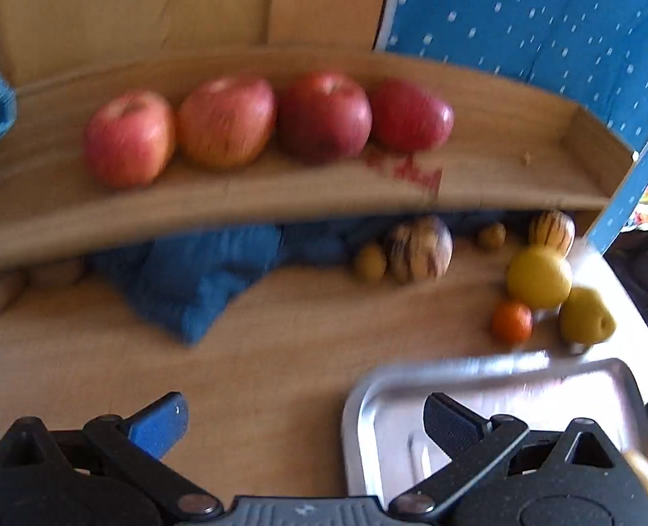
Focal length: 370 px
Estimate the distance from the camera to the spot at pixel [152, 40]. 22.2 cm
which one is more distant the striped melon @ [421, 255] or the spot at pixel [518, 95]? The spot at pixel [518, 95]
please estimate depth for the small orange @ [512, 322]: 25.5 cm
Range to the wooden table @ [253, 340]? 23.8 cm
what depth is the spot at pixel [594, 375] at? 25.8 cm
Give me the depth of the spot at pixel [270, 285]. 26.9 cm
